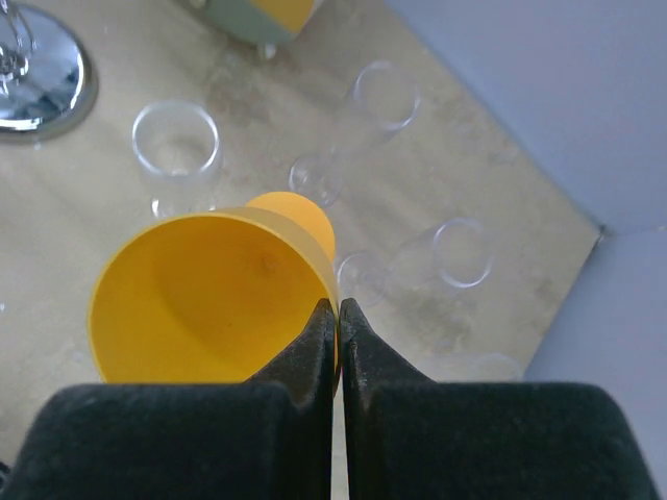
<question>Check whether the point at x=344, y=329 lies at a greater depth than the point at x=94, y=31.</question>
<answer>no</answer>
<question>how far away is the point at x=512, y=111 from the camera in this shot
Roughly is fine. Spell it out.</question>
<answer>sixty-three centimetres</answer>
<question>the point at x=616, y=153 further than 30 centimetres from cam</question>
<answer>yes</answer>
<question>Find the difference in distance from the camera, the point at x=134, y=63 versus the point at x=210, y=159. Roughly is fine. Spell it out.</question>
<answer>seventeen centimetres</answer>
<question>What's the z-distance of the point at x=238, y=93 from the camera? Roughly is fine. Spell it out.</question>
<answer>fifty centimetres</answer>
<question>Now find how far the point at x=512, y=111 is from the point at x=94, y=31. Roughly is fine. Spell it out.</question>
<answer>fifty-seven centimetres</answer>
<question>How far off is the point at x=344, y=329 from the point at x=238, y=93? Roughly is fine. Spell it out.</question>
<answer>forty-seven centimetres</answer>
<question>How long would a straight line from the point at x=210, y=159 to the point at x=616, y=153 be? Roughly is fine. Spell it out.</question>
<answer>fifty-seven centimetres</answer>
